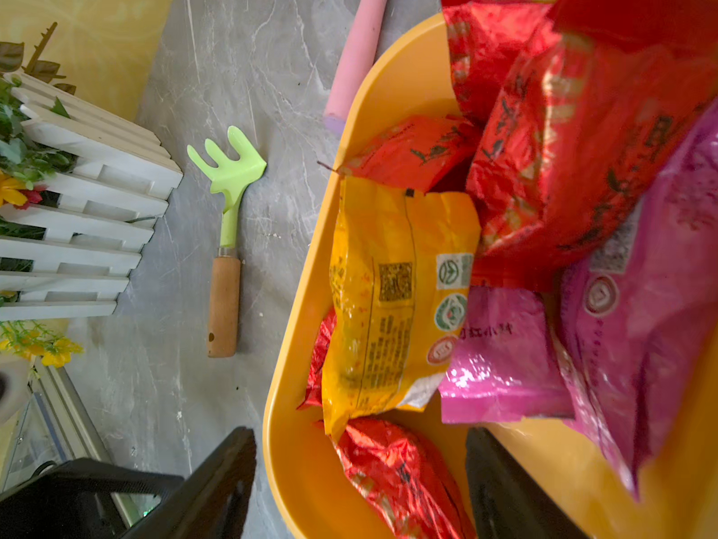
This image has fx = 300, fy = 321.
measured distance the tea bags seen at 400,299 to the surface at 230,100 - 11.7 in
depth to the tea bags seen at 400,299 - 4.0 in
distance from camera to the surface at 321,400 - 6.7 in
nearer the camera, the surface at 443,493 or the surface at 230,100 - the surface at 443,493
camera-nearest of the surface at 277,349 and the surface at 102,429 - the surface at 277,349
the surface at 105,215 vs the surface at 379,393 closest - the surface at 379,393
